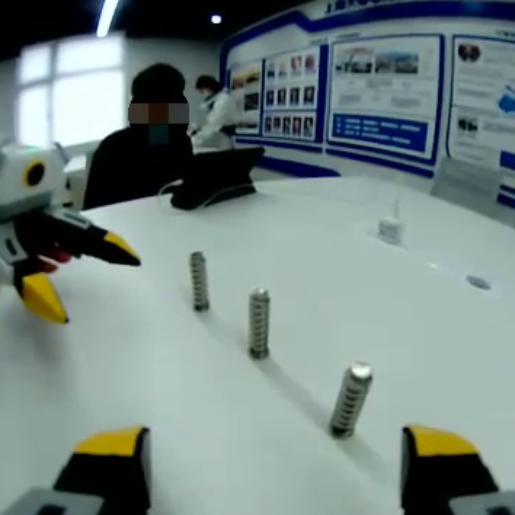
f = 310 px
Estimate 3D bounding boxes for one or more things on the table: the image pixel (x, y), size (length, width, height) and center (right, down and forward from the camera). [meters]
metal spring: [358, 378]; [0.015, 0.007, 0.058]; [0.052, 0.085, 0.154] m

